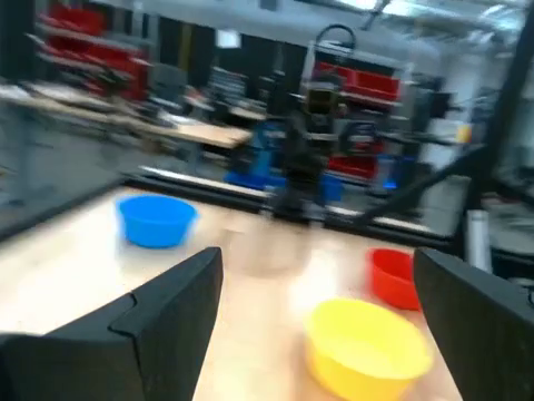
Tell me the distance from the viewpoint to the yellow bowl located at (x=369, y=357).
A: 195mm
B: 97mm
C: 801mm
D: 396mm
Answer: D
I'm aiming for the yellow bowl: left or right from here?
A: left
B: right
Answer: B
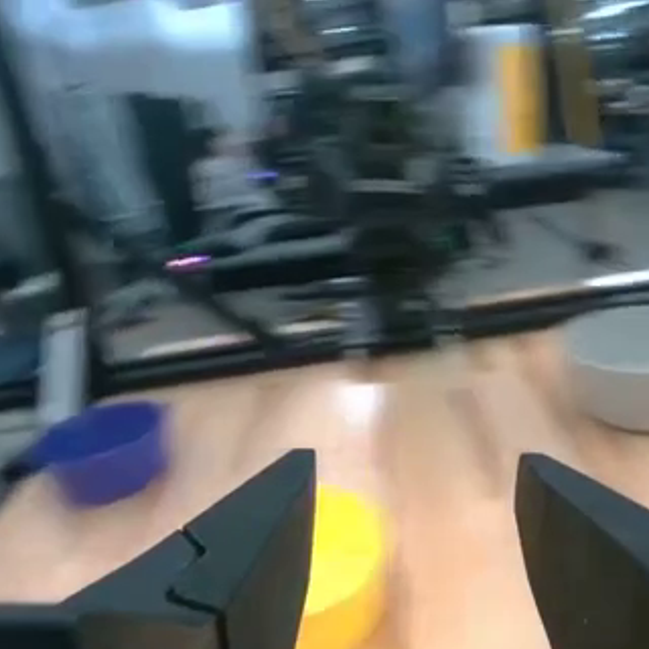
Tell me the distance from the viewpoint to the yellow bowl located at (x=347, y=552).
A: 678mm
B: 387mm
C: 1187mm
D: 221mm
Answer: B
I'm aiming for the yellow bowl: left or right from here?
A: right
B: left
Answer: B
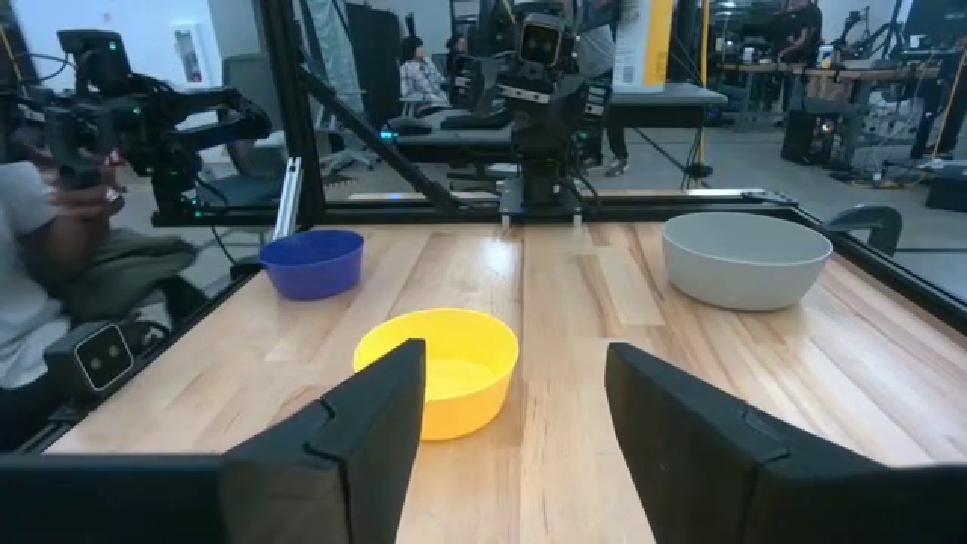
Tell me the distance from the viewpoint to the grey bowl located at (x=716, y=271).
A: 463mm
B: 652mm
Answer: A
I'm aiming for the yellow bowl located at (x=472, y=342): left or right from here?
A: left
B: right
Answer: A
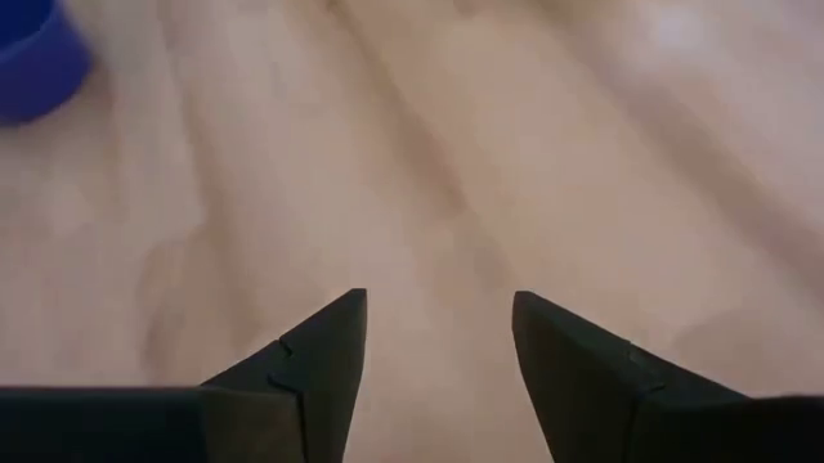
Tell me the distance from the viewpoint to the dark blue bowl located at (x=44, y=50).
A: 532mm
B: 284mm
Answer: B
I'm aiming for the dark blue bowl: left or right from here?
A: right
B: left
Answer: B
